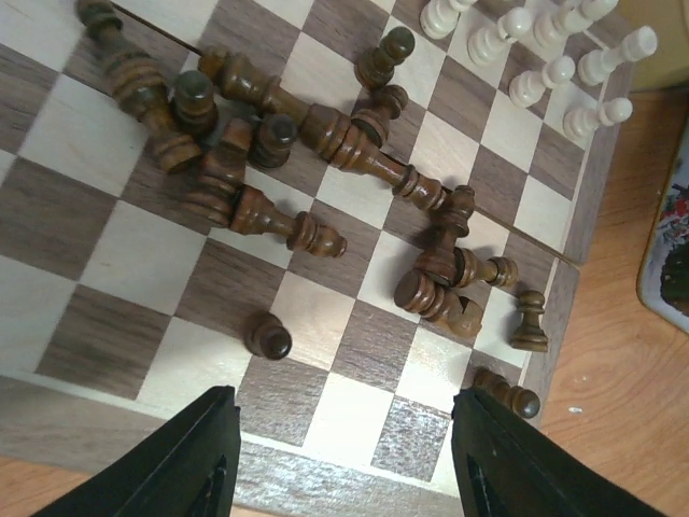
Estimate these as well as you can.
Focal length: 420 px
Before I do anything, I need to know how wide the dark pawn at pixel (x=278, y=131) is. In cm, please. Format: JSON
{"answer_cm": 1.2}

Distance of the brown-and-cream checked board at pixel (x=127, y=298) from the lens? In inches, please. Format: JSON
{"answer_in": 5.4}

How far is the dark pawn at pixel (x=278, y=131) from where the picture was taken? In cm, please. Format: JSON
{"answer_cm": 13.1}

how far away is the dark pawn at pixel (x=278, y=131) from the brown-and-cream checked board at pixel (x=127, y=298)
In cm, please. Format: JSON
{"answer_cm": 7.3}

